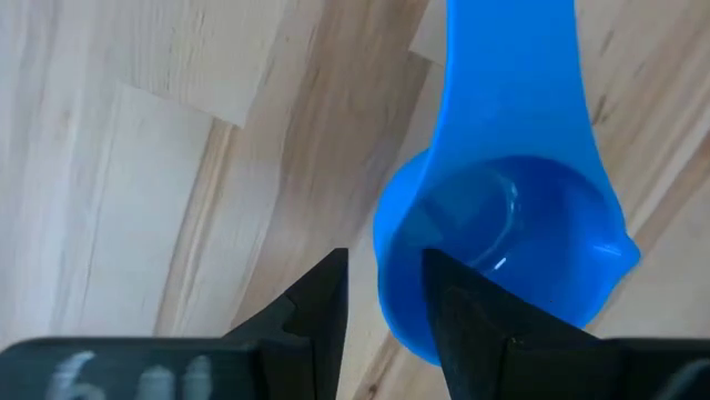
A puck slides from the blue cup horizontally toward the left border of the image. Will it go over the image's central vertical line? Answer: yes
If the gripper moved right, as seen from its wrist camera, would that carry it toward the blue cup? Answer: yes
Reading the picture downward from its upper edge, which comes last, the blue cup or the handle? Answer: the blue cup
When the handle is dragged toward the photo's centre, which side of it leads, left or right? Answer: left
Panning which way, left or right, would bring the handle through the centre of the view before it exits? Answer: right
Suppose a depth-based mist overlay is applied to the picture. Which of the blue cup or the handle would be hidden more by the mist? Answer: the blue cup
